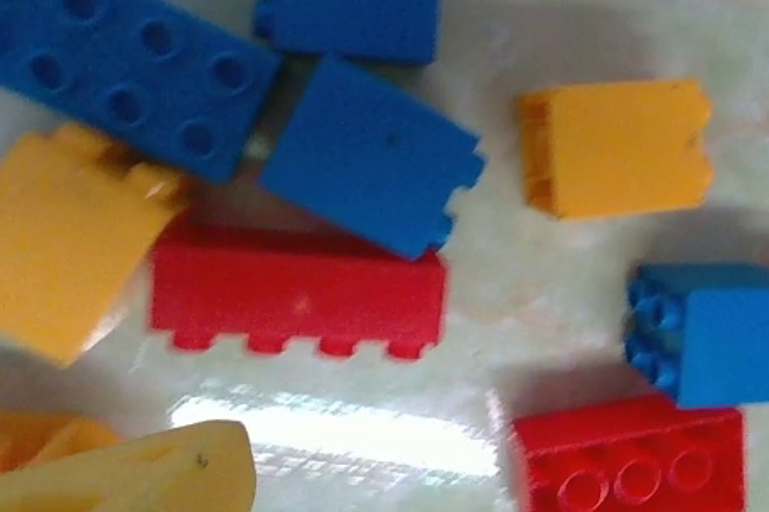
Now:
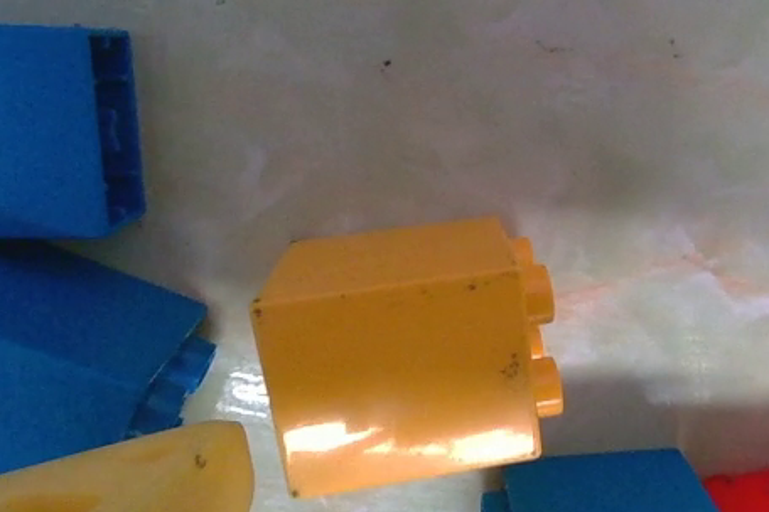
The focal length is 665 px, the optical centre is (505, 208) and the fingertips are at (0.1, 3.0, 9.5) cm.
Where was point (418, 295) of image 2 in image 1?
[644, 89]
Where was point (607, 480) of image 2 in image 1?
[716, 269]
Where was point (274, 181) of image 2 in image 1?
[510, 49]
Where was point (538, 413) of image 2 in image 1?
[699, 182]
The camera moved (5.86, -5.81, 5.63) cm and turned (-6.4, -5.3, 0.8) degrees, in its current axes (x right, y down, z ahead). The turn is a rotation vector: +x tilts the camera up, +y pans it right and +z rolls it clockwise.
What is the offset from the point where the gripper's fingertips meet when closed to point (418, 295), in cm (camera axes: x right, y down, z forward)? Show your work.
In image 1: (644, 89)
Lens distortion: small
Corrected for the turn = (644, 89) rotated by (6.4, 5.3, -0.8) degrees = (712, 4)
Disparity in x = 712 - 418 = 294 px
Pixels from centre = 712 - 505 = 207 px
Depth = (focal length * move right - pixels from centre * move ahead) / disparity = (665 * 5.86 - 207 * 5.63) / 294 = (3896.9 - 1165.41) / 294 = 2731.49 / 294 = 9.3 cm
Right of the camera = (x - centre x) * depth / focal length = (418 - 505) * 9.3 / 665 = -1.2 cm
Down from the camera = (y - centre y) * depth / focal length = (295 - 208) * 9.3 / 665 = 1.2 cm
From the fingertips = (right, down, depth) - fingertips = (-1.2, 1.2, 9.3) - (0.1, 3.0, 9.5) = (-1.3, -1.8, -0.2) cm
Between the fingers? maybe
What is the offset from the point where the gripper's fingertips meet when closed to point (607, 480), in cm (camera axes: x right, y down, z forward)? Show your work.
In image 1: (716, 269)
Lens distortion: small
Corrected for the turn = (716, 269) rotated by (6.4, 5.3, -0.8) degrees = (785, 192)
Disparity in y = 192 - 480 = -288 px
Pixels from centre = 192 - 208 = -16 px
Depth = (focal length * move down - pixels from centre * move ahead) / disparity = (665 * (-5.81) - (-16) * 5.63) / (-288) = (-3863.65 - (-90.08)) / (-288) = -3773.57 / (-288) = 13.1 cm
Right of the camera = (x - centre x) * depth / focal length = (607 - 505) * 13.1 / 665 = 2.0 cm
Down from the camera = (y - centre y) * depth / focal length = (480 - 208) * 13.1 / 665 = 5.4 cm
From the fingertips = (right, down, depth) - fingertips = (2.0, 5.4, 13.1) - (0.1, 3.0, 9.5) = (1.9, 2.4, 3.6) cm
Between the fingers? no
